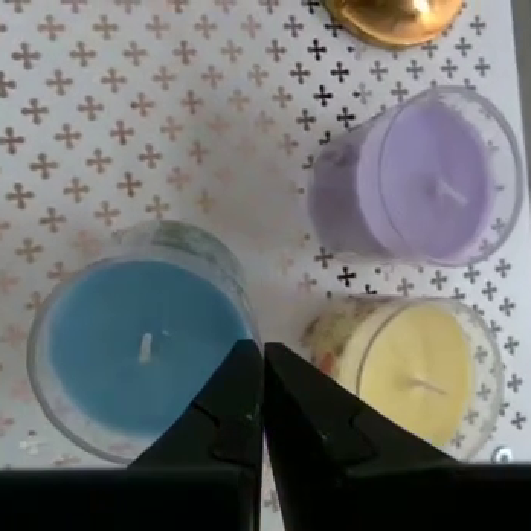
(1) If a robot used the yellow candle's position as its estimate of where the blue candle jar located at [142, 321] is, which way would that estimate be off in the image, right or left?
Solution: right
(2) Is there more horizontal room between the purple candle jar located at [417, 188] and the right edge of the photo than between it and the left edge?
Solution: no
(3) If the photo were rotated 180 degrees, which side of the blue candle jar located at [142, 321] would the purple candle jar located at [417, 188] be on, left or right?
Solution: left
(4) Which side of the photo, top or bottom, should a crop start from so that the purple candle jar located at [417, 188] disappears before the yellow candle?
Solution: top
